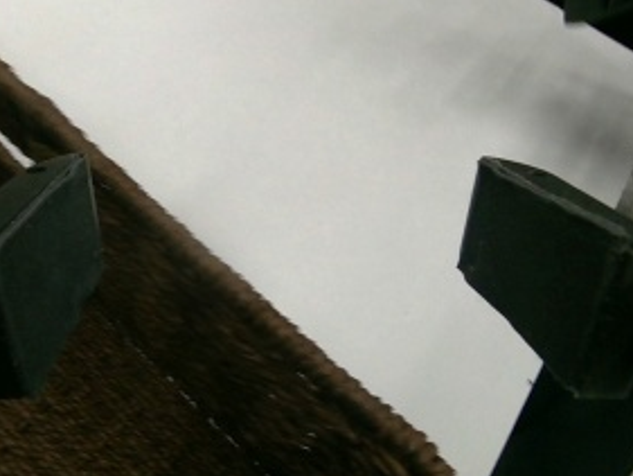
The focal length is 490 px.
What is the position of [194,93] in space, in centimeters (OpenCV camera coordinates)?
(-8.0, -9.4, 31.1)

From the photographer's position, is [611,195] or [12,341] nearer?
[12,341]

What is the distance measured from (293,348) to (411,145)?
26.1 centimetres

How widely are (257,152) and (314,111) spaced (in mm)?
60

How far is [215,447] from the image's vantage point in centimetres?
20.5

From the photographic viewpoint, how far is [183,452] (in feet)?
0.66

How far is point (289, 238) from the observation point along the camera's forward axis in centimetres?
27.8

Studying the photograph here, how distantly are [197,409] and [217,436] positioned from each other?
14 millimetres

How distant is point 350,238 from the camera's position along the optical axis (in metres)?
0.29

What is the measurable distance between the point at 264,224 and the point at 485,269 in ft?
0.61

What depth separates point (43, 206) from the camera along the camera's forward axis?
0.08m

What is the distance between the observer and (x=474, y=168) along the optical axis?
0.36 m

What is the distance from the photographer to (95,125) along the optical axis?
0.27m

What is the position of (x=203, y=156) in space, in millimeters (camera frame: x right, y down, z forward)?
(-68, -49, 287)

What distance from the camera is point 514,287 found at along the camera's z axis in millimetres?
95

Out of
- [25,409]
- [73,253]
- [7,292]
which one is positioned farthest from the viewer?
[25,409]

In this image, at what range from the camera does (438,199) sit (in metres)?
0.33

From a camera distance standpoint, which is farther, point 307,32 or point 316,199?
point 307,32

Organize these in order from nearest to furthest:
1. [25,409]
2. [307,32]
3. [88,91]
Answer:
1. [25,409]
2. [88,91]
3. [307,32]

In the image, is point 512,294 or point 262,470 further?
point 262,470

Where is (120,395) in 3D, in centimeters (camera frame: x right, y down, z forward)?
(-8.5, 6.8, 20.3)

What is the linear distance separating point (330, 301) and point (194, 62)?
0.19m

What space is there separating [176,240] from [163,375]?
11.3 centimetres
